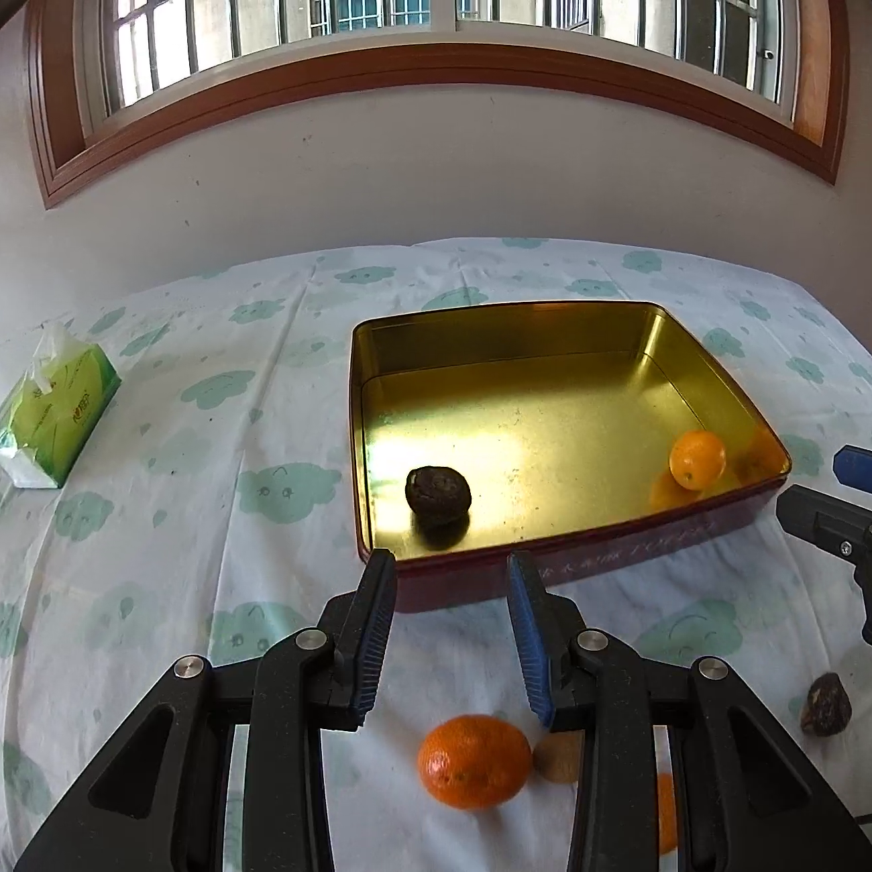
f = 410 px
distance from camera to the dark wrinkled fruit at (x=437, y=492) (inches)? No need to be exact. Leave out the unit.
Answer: 8
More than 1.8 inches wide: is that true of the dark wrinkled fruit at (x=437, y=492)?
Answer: no
